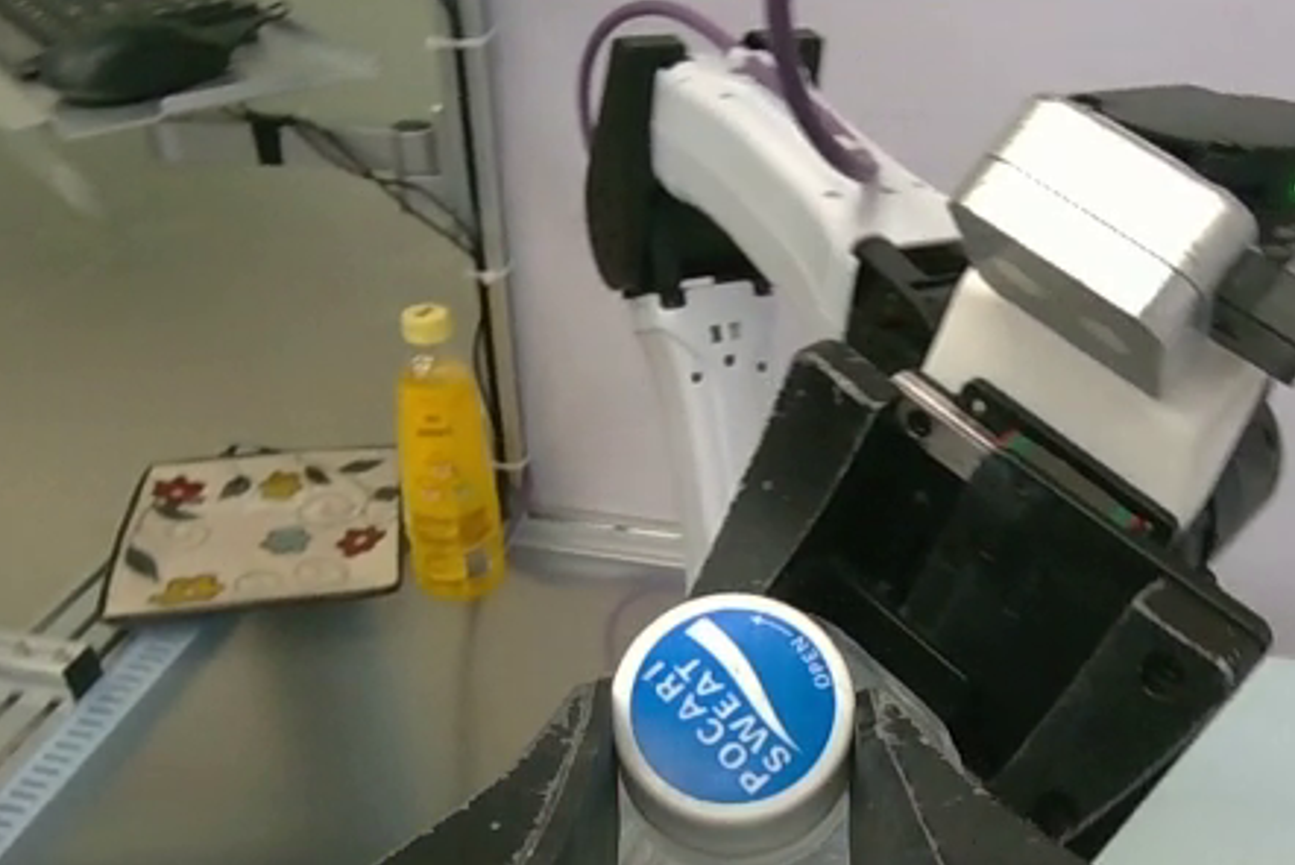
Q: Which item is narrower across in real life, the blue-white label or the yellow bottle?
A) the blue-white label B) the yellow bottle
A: A) the blue-white label
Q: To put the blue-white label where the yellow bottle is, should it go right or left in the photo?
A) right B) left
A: B) left
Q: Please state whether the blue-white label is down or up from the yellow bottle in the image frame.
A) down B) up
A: A) down
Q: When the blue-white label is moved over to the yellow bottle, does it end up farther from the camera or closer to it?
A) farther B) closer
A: A) farther
